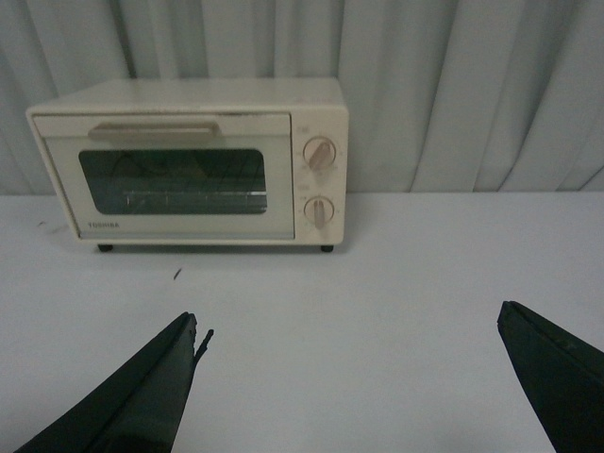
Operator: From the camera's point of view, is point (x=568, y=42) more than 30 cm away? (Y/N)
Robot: Y.
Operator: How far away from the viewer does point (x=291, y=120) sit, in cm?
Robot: ~41.7 cm.
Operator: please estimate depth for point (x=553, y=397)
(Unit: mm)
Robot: ~81 mm.
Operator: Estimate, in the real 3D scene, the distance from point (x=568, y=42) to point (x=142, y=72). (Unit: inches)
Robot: ~24.6 in.
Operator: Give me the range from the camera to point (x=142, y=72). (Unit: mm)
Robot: ~578 mm.
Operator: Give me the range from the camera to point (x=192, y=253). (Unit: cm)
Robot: ~52.5 cm.
